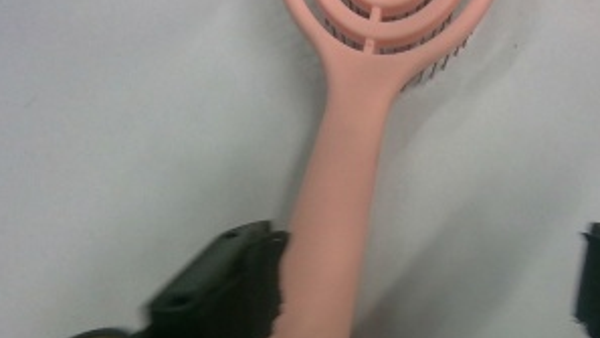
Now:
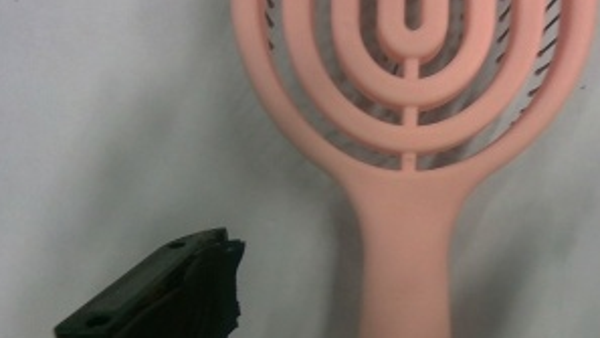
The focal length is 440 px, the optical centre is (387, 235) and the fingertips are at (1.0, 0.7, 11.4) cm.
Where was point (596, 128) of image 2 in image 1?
[522, 78]
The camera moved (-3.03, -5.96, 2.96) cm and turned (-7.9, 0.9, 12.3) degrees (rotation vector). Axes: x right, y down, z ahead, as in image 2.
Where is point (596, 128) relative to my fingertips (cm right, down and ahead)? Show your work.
Same point in image 1: (522, 78)
Lens distortion: small
With the camera's turn undone = (522, 78) rotated by (7.9, -0.9, -12.3) degrees = (478, -20)
Shift in y = -20 - 128 = -148 px
Pixels from centre = -20 - 235 = -255 px
Depth = (focal length · move down - pixels from centre · move ahead) / shift = (440 · (-5.96) - (-255) · 2.96) / (-148) = (-2622.4 - (-754.8)) / (-148) = -1867.6 / (-148) = 12.6 cm
Right of the camera = (x - centre x) · depth / focal length = (596 - 387) · 12.6 / 440 = 6.0 cm
Down from the camera = (y - centre y) · depth / focal length = (128 - 235) · 12.6 / 440 = -3.1 cm
Offset = (right, down, depth) - fingertips = (6.0, -3.1, 12.6) - (1.0, 0.7, 11.4) = (5.0, -3.8, 1.2) cm
If I closed now, would that point be between the fingertips? no
